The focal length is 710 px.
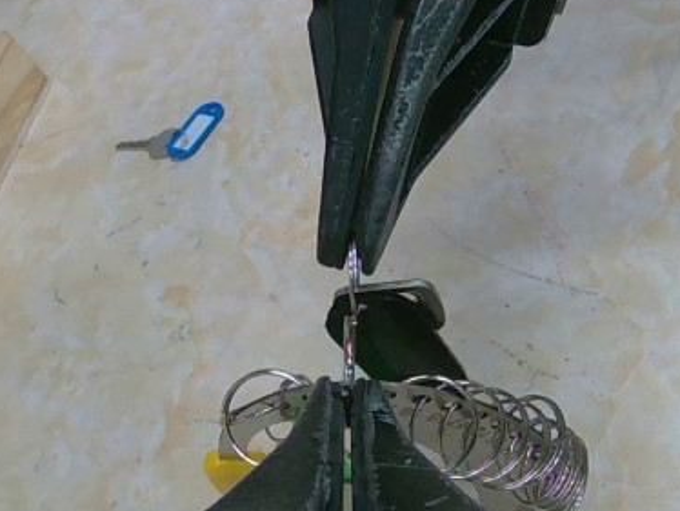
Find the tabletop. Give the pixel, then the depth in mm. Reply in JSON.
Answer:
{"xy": [630, 219], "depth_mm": 302}

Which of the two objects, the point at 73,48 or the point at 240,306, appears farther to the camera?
the point at 73,48

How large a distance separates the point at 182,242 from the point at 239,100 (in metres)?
0.112

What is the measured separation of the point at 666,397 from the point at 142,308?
0.851 feet

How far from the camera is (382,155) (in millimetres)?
138

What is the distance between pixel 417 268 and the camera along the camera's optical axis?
12.92 inches

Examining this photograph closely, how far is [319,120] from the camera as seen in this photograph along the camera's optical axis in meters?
0.419

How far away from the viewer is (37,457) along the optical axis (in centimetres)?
34.5

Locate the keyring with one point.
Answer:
(188, 137)

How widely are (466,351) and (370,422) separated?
7.21 inches

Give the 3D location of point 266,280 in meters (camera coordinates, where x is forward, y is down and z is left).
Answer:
(0.358, 0.013, 0.037)

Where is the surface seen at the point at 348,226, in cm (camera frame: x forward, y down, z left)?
(14.2, -0.6, -0.2)

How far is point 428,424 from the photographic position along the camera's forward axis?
15.3 centimetres

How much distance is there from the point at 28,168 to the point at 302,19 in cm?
22.0

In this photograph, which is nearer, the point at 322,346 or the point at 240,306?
the point at 322,346

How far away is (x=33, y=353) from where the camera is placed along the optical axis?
39.1 cm

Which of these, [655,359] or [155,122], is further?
[155,122]

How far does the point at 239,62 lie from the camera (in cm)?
48.8

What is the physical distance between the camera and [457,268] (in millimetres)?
320
